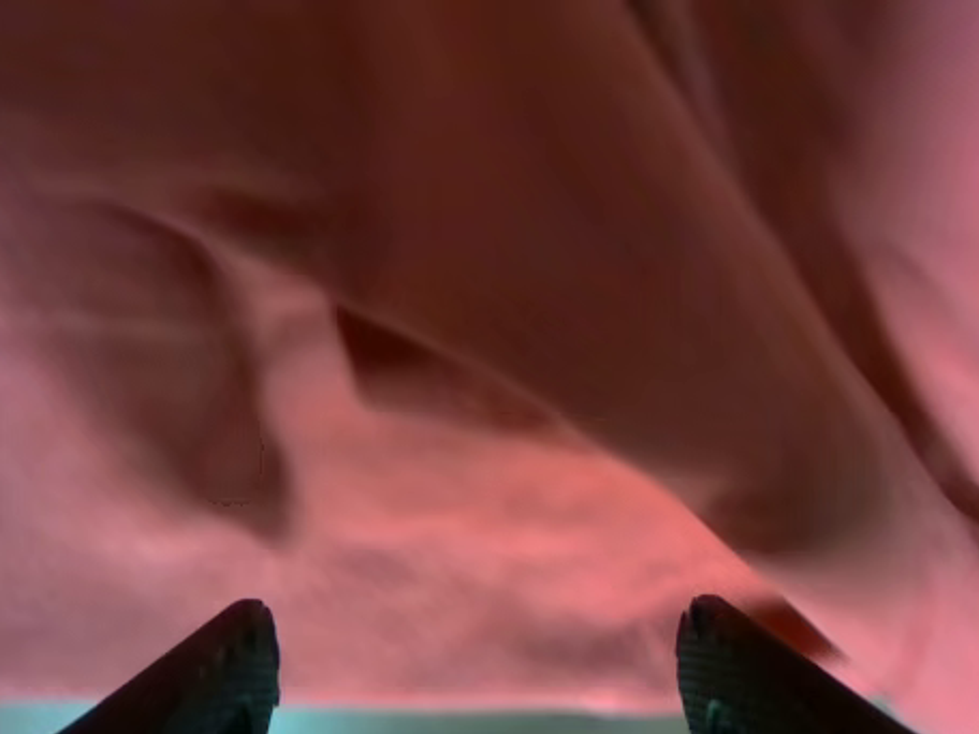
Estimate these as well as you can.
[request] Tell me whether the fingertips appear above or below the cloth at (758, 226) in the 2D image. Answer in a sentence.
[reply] The fingertips appear below the cloth at (758, 226) in the 2D image.
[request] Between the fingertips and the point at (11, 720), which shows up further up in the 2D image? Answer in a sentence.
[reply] The fingertips are further up in the 2D image.
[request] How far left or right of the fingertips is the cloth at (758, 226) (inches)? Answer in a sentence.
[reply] Lining my fingers up with the cloth at (758, 226) takes a sideways move of 1.6 inches to the right.
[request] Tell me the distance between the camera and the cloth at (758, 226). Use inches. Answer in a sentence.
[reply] From where the picture was taken, the cloth at (758, 226) is about 3.8 inches away.
